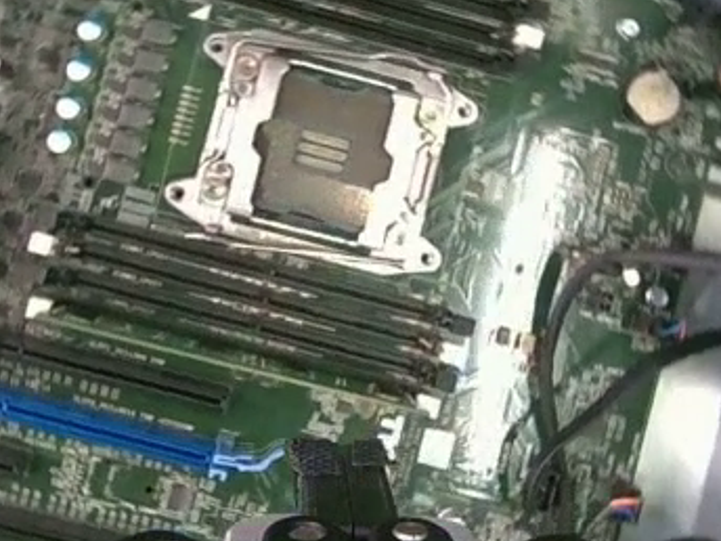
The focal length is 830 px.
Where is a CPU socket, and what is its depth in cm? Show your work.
Location: (328, 137)
Opposite edges: (299, 254), (343, 51)
Apparent size = √((343 − 299)² + (254 − 51)²) = 208 px
True size ≈ 7.6 cm
Depth = focal length × true size / apparent size = 830 × 7.6 / 208 = 30.3 cm
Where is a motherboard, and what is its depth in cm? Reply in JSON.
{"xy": [244, 152], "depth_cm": 29.6}
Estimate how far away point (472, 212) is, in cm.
30.5
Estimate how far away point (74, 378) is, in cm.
29.8
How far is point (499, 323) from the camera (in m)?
0.305
